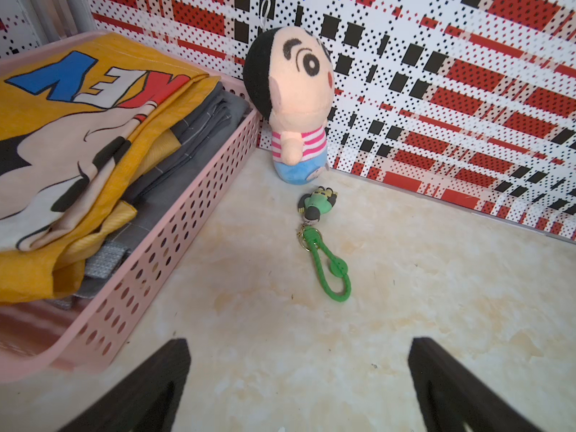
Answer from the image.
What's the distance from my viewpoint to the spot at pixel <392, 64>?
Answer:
31.6 centimetres
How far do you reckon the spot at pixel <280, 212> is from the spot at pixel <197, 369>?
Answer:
18.4 centimetres
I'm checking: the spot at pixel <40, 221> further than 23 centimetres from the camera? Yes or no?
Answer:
No
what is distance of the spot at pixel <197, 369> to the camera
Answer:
20.9 centimetres
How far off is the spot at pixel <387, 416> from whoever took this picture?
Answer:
21.3 centimetres
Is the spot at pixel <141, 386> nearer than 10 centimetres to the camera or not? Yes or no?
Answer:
Yes
